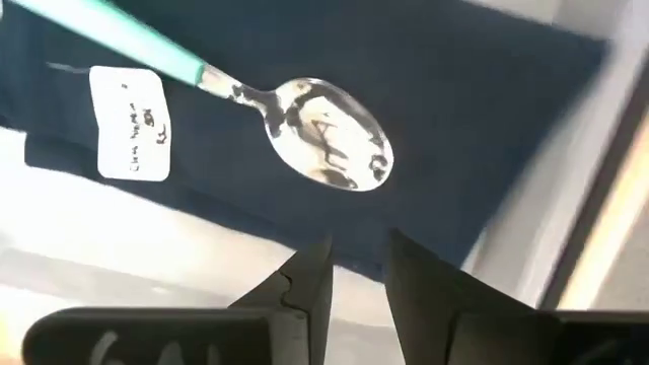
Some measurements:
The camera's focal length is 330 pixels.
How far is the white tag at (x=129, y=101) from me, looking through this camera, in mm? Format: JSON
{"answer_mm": 147}
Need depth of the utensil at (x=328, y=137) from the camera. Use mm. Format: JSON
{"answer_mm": 136}
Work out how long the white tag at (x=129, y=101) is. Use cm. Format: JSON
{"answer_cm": 5.1}
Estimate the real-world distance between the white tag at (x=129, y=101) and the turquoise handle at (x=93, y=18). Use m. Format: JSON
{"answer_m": 0.034}
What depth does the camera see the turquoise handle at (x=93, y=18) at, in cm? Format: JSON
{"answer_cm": 13.1}
